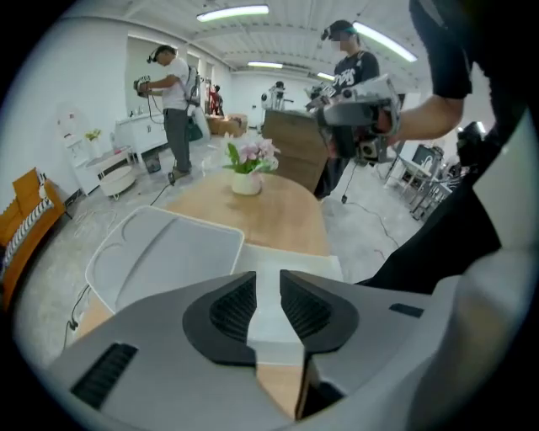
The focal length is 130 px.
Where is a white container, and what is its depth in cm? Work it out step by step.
Position in the image: (248, 184)
Endpoints: (232, 183), (260, 183)
Apparent span = 260 - 232 = 28 px
Physical span ≈ 10.1 cm
Depth = focal length · physical span / apparent span = 130 · 10.1 / 28 = 46.9 cm
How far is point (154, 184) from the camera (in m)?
1.231
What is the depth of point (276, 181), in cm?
56.0
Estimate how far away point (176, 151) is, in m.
1.186
